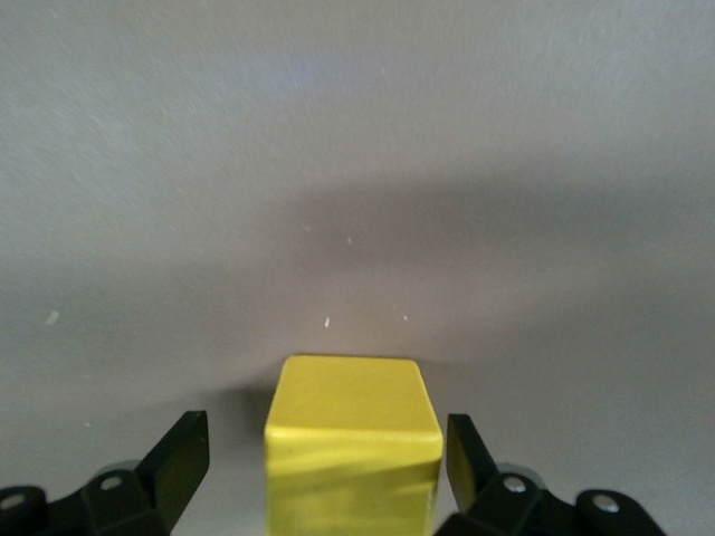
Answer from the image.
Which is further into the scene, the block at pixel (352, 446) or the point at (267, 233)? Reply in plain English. the point at (267, 233)
